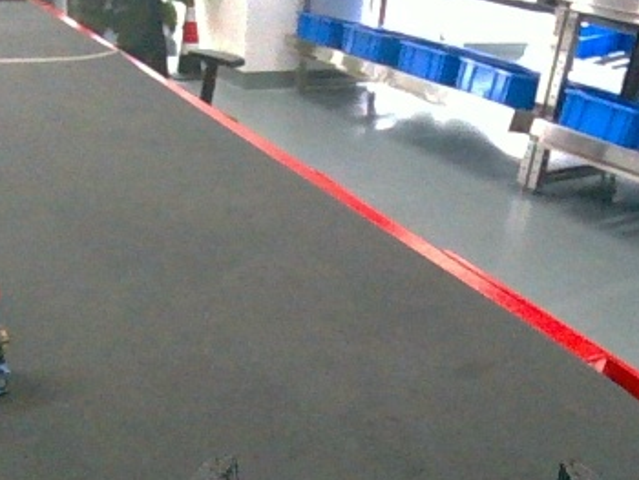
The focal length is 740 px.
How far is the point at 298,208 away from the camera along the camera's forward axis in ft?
2.89

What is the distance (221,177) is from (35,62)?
65.6 centimetres

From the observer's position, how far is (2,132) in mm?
1040

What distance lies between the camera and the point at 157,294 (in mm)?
657

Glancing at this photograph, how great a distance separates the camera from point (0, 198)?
0.83 metres

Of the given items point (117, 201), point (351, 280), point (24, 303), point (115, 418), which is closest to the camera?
point (115, 418)

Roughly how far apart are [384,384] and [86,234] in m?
0.37

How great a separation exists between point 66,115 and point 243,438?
2.580 ft

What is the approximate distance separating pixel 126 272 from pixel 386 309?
0.795 feet

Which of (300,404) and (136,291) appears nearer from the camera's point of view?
(300,404)

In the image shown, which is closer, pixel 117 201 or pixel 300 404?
pixel 300 404

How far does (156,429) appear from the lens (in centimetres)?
47.9

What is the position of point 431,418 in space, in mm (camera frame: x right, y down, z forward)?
(80, 128, 517)

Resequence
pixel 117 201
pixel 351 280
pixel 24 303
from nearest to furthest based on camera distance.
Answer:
pixel 24 303 → pixel 351 280 → pixel 117 201

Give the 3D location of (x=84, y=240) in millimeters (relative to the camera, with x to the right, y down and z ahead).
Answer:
(-235, 1, 750)

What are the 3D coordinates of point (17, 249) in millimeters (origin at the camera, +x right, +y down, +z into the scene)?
(-290, 10, 719)

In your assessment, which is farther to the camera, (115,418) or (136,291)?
(136,291)

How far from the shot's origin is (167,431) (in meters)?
0.48

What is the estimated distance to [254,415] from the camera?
504mm

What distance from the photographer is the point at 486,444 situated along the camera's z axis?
49.8 cm

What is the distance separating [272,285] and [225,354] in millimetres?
132

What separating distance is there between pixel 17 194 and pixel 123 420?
45.1 cm

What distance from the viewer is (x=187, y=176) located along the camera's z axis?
946 mm
